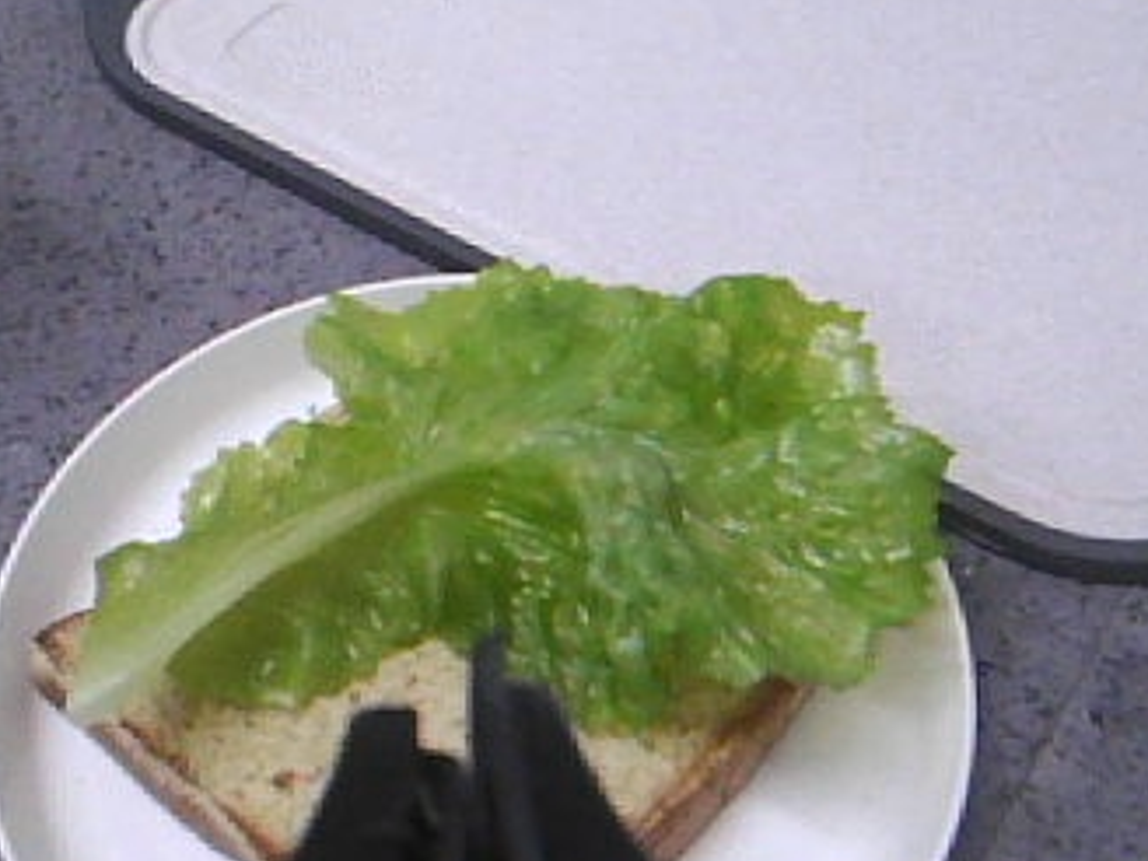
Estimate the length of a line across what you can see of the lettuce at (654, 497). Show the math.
Physical size ~ 13.6 cm
Endpoints: (186, 491), (935, 502)
Size in the image = sqrt((935 - 186)**2 + (502 - 491)**2) = 749 px
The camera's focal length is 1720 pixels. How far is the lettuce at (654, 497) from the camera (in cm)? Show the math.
Depth = focal length * physical size / size in the image = 1720 * 13.6 / 749 = 31.2 cm
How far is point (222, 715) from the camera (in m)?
0.31
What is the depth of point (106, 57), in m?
0.46
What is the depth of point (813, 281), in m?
0.40
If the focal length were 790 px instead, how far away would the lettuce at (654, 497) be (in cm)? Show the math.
Depth = focal length * physical size / size in the image = 790 * 13.6 / 749 = 14.3 cm
